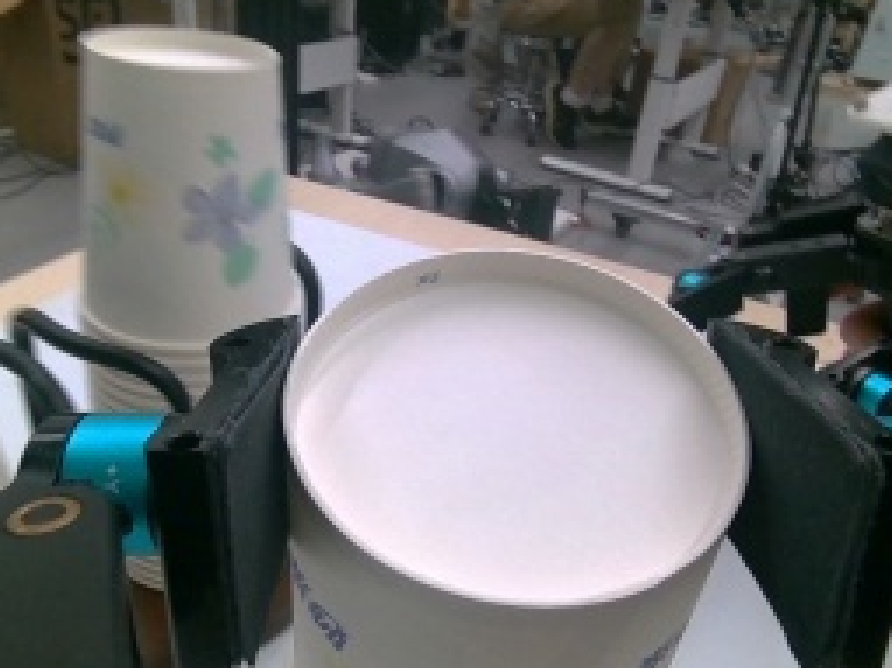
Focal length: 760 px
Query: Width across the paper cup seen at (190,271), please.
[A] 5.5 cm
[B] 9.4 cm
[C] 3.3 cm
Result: A
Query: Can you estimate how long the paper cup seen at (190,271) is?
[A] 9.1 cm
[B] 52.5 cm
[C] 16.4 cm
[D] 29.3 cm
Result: A
